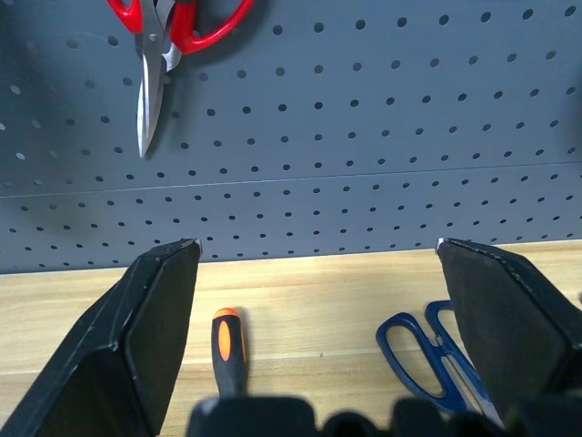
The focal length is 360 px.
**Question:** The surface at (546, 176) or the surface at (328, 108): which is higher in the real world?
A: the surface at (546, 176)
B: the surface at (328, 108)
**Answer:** B

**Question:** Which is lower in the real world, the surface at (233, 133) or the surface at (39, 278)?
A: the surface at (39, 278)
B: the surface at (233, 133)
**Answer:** A

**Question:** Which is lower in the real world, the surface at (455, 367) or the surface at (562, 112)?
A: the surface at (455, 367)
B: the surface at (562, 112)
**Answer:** A

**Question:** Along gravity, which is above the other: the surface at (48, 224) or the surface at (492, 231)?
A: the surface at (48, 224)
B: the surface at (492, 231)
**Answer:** A

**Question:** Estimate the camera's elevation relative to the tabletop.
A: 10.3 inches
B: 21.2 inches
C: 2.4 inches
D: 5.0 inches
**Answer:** A

